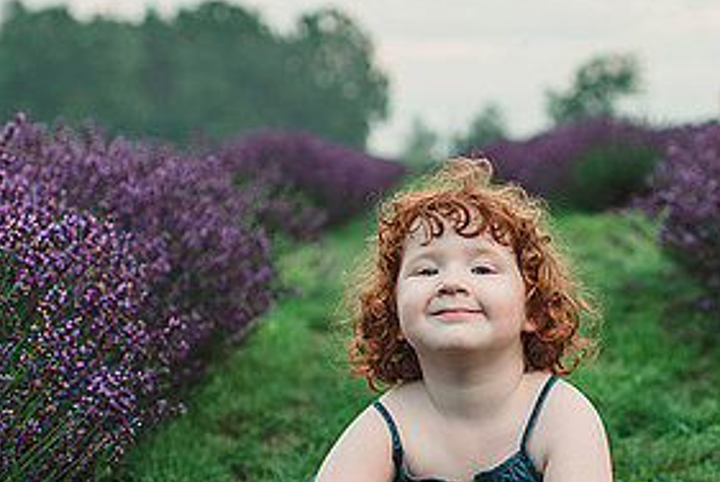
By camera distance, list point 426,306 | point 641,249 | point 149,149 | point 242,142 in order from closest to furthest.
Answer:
point 426,306 → point 149,149 → point 641,249 → point 242,142

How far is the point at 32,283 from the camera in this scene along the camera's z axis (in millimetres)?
2380

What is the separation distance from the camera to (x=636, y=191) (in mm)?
8936

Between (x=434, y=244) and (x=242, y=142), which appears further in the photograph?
(x=242, y=142)

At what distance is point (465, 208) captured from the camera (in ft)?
6.64

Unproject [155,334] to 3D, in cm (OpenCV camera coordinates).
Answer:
(-62, 29, 306)

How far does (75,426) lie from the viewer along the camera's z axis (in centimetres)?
232

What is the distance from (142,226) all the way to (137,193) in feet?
0.47

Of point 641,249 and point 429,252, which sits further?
point 641,249

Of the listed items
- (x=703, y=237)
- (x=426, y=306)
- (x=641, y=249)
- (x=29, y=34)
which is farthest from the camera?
(x=29, y=34)

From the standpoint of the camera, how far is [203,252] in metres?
3.92

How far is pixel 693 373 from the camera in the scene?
406cm

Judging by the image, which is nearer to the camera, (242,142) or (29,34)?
(242,142)

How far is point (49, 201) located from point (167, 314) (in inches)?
21.2

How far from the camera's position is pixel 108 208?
3.70 m

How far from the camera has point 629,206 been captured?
28.2 ft

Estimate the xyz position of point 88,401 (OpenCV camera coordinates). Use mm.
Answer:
(-648, 392, 2410)

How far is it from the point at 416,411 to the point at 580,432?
0.36 meters

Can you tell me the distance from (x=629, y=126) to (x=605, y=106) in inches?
1325

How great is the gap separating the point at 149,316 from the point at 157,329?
5cm

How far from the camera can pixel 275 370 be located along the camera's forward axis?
4519 millimetres

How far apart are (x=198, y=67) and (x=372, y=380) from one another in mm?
47721

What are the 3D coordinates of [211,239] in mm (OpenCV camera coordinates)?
(-583, 1, 3969)
